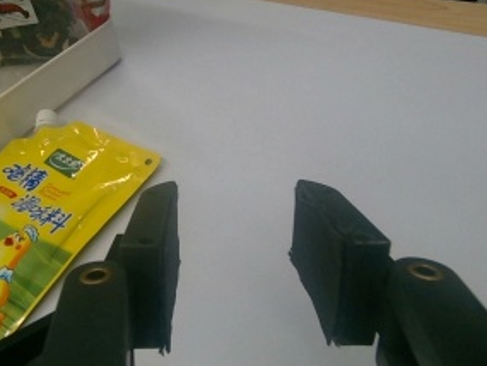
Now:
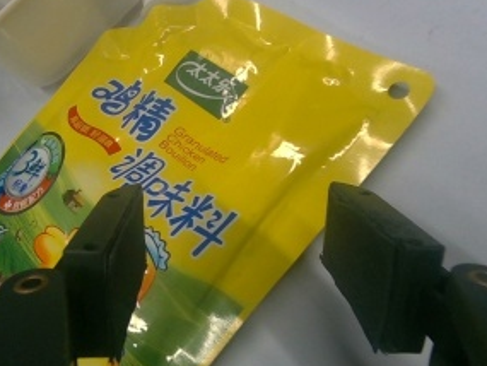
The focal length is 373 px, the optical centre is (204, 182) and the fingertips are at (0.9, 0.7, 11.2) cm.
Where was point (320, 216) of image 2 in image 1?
[112, 211]
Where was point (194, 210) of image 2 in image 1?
[52, 215]
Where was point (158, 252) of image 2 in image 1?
[33, 233]
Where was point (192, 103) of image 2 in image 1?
[57, 172]
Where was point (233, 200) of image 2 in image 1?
[71, 209]
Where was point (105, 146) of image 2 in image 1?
[8, 194]
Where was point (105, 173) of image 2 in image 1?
[7, 206]
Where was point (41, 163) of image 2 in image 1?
out of view
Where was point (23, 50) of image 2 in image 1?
out of view
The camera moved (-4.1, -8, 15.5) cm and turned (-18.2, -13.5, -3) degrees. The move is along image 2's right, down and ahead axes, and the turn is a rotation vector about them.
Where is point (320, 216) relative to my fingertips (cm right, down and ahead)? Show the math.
In image 1: (112, 211)
Lens distortion: small
Corrected for the turn = (112, 211) rotated by (18.2, 13.5, 3) degrees = (203, 89)
Shift in y = 89 - 216 = -127 px
Pixels from centre = 89 - 182 = -93 px
Depth = (focal length · move down - pixels from centre · move ahead) / shift = (373 · (-8) - (-93) · 15.5) / (-127) = (-2984 - (-1441.5)) / (-127) = -1542.5 / (-127) = 12.1 cm
Right of the camera = (x - centre x) · depth / focal length = (320 - 204) · 12.1 / 373 = 3.8 cm
Down from the camera = (y - centre y) · depth / focal length = (216 - 182) · 12.1 / 373 = 1.1 cm
From the fingertips = (right, down, depth) - fingertips = (3.8, 1.1, 12.1) - (0.9, 0.7, 11.2) = (2.9, 0.4, 0.9) cm
Between the fingers? maybe
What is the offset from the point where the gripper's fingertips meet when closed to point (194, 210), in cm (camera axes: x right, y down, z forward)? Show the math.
In image 1: (52, 215)
Lens distortion: small
Corrected for the turn = (52, 215) rotated by (18.2, 13.5, 3) degrees = (147, 91)
Shift in y = 91 - 210 = -119 px
Pixels from centre = 91 - 182 = -91 px
Depth = (focal length · move down - pixels from centre · move ahead) / shift = (373 · (-8) - (-91) · 15.5) / (-119) = (-2984 - (-1410.5)) / (-119) = -1573.5 / (-119) = 13.2 cm
Right of the camera = (x - centre x) · depth / focal length = (194 - 204) · 13.2 / 373 = -0.4 cm
Down from the camera = (y - centre y) · depth / focal length = (210 - 182) · 13.2 / 373 = 1.0 cm
From the fingertips = (right, down, depth) - fingertips = (-0.4, 1.0, 13.2) - (0.9, 0.7, 11.2) = (-1.3, 0.3, 2.0) cm
Between the fingers? no
